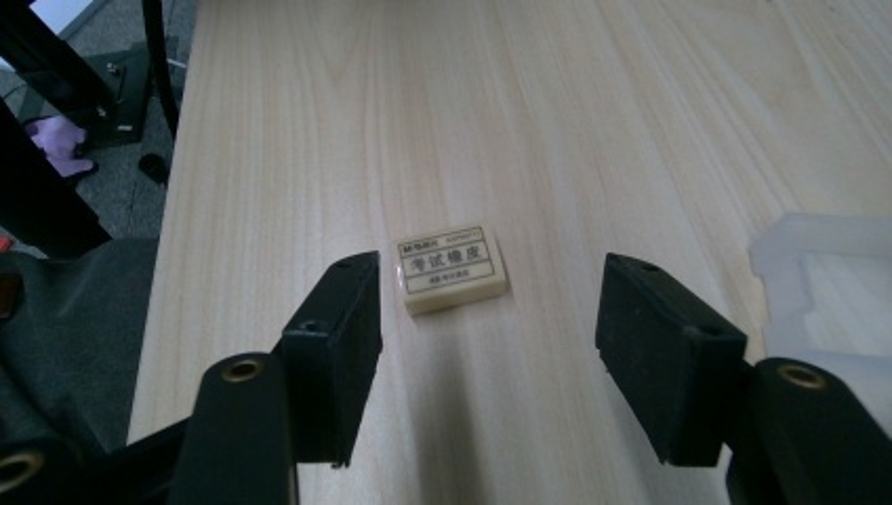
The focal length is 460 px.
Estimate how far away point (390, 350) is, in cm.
14.5
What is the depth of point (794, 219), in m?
0.150
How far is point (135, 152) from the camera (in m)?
1.071
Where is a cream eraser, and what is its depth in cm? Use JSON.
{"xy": [451, 268], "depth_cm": 14.2}
